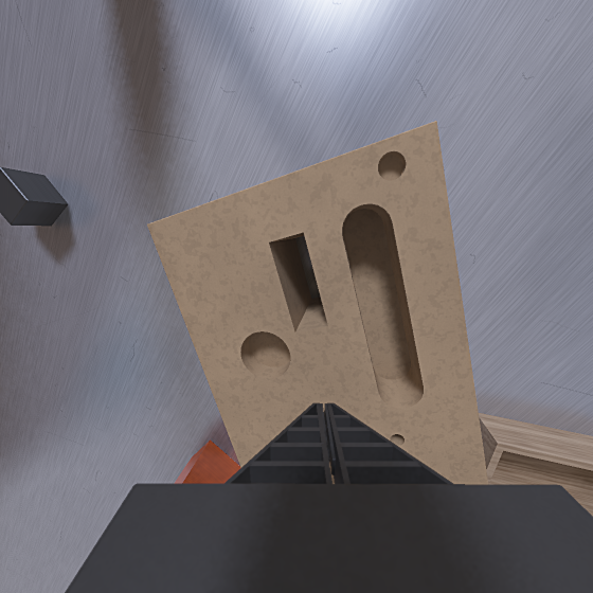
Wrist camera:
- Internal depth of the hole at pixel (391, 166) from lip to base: 0.006 m
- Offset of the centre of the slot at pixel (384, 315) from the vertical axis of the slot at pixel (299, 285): 0.049 m
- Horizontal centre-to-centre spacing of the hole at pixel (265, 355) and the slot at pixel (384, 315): 0.074 m
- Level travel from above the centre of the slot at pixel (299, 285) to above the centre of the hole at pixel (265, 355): 0.050 m
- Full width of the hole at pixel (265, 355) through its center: 0.032 m
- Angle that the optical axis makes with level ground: 72°
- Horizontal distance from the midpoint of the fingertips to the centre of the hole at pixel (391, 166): 0.108 m
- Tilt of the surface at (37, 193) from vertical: 0°
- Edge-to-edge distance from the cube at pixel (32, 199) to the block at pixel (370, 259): 0.147 m
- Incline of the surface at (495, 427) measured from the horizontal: 90°
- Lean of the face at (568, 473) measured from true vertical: 90°
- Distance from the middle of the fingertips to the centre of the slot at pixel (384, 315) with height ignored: 0.044 m
